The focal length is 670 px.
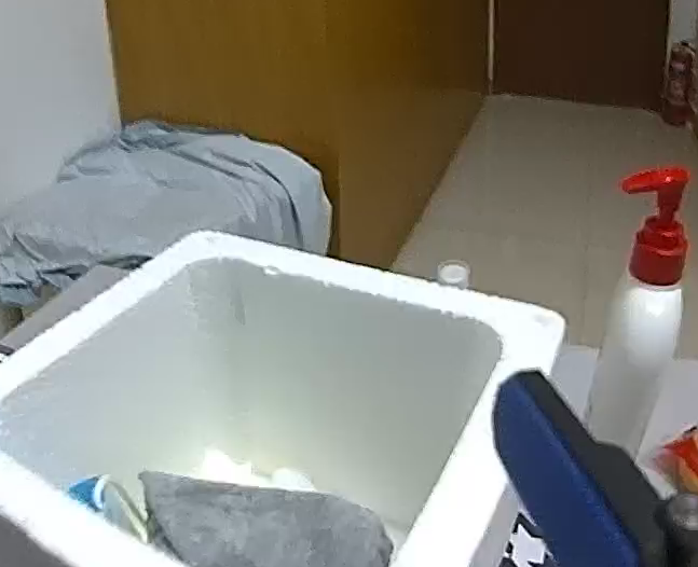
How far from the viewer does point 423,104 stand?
216.8 cm

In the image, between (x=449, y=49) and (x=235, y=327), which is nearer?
(x=235, y=327)

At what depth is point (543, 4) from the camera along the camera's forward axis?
132.49 inches

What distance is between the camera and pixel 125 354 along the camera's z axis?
26.1 cm

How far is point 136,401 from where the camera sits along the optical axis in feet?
0.89

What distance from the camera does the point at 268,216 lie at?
1312 millimetres

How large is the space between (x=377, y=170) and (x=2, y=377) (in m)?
1.61

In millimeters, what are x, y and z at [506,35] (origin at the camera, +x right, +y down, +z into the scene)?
(939, -1382, 3530)

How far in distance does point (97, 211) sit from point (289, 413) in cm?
107.0

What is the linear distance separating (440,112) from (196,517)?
7.806 feet

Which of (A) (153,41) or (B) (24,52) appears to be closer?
(B) (24,52)

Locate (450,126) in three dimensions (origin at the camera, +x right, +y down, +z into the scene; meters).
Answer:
(0.434, -0.643, 2.697)

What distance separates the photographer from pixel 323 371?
0.957ft

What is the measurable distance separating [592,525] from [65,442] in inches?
8.30

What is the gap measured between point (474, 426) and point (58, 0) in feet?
4.71

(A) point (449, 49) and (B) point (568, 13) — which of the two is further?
(B) point (568, 13)

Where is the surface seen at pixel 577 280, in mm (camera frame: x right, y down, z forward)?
(718, 8, 1990)

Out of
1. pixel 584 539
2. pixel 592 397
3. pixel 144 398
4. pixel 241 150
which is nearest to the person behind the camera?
pixel 584 539

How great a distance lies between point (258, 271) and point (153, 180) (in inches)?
45.60

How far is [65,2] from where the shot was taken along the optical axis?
4.253 ft

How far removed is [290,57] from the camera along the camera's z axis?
1.36 meters

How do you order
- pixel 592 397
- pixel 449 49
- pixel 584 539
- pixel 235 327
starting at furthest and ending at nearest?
pixel 449 49, pixel 592 397, pixel 235 327, pixel 584 539

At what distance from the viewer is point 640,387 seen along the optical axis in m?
0.30
